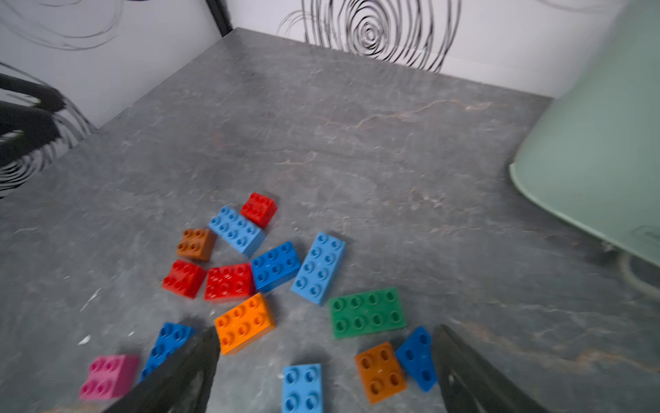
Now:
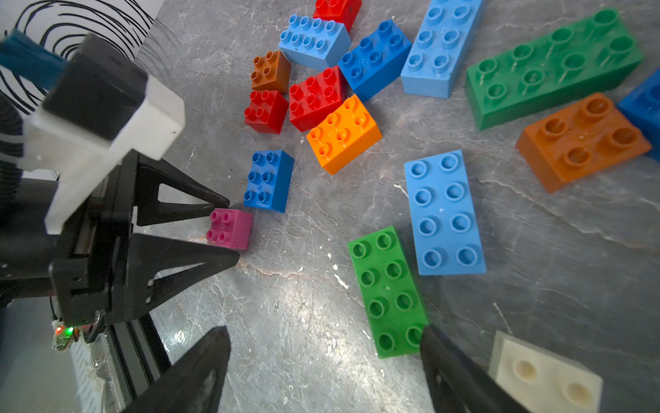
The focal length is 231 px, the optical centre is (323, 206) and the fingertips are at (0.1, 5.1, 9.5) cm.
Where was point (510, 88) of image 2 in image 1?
[348, 326]
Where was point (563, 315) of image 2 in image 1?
out of view
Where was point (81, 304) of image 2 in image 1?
out of view
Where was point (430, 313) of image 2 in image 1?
out of view
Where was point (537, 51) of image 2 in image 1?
[362, 304]
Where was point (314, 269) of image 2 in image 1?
out of view
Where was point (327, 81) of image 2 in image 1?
[240, 276]
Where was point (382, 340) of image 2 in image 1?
out of view
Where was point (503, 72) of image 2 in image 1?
[346, 311]
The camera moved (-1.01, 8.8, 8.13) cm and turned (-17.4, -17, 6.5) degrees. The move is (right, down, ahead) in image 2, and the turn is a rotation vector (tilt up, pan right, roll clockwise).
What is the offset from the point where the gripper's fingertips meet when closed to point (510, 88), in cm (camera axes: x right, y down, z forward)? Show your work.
Same point in image 1: (348, 326)
Lens distortion: small, but non-square pixels can throw off triangulation
Depth by eye ≈ 12.6 cm
Right of the camera ≈ 10.2 cm
Down from the camera ≈ -6.0 cm
From the fingertips = (right, down, depth) − fingertips = (10.2, -6.0, 12.6) − (0.1, 5.1, 9.5) = (10.1, -11.1, 3.1) cm
Between the fingers? no
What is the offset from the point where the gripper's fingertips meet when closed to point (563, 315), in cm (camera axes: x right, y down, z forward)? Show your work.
Same point in image 1: out of view, so can't triangulate
Depth by eye ≈ 11.3 cm
Right of the camera ≈ 11.7 cm
Down from the camera ≈ 5.0 cm
From the fingertips = (right, down, depth) − fingertips = (11.7, 5.0, 11.3) − (0.1, 5.1, 9.5) = (11.6, -0.1, 1.8) cm
Between the fingers? no
